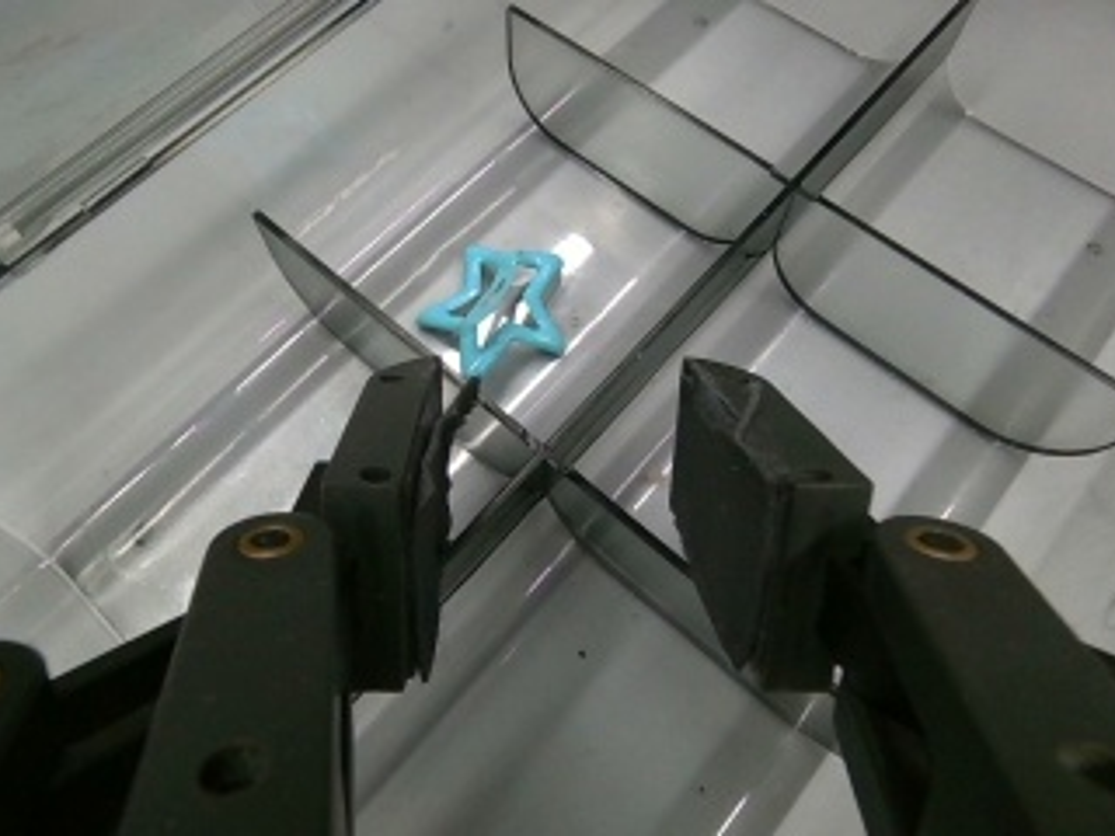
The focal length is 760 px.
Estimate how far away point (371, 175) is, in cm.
15.0
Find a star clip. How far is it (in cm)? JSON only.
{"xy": [468, 318], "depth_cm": 13.2}
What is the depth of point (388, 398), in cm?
8.1
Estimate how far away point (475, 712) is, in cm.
11.1
